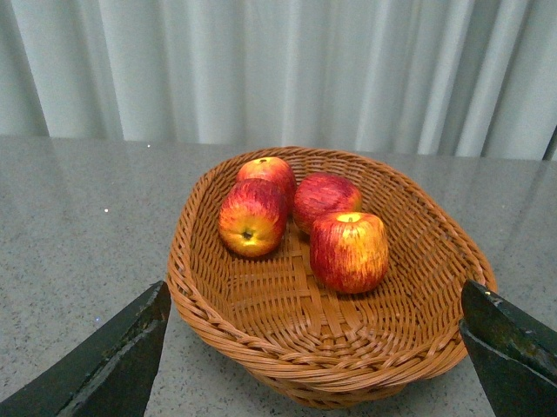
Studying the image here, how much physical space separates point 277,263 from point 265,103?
16.31 inches

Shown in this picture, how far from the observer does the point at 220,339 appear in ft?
0.60

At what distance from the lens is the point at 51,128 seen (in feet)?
2.21

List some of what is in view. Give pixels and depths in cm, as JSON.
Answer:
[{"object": "apple basket", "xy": [218, 334], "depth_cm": 18.7}]

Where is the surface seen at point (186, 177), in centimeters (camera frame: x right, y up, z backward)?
(-13.9, 5.5, -52.7)

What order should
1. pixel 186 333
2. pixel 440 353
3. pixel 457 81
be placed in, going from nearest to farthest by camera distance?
pixel 440 353 → pixel 186 333 → pixel 457 81

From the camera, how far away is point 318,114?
2.164 ft

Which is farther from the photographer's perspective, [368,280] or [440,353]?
[368,280]

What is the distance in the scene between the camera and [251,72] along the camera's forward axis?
0.64 m

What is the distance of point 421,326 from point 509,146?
56.2 cm

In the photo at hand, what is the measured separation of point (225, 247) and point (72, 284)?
143mm

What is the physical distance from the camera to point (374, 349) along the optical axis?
249 millimetres

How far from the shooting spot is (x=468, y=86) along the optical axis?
62.2 cm

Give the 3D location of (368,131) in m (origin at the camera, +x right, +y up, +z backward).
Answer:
(0.168, 0.154, -0.647)

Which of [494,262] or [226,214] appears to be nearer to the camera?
[226,214]

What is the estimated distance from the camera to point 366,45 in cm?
58.5

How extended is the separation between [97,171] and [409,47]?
0.56 metres

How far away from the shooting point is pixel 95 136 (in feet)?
2.33
